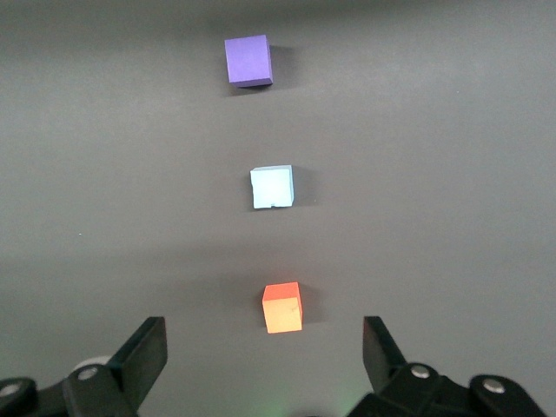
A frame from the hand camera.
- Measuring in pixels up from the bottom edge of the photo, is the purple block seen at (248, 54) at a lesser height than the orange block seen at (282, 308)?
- no
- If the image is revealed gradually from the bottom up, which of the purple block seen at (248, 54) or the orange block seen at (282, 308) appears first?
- the orange block
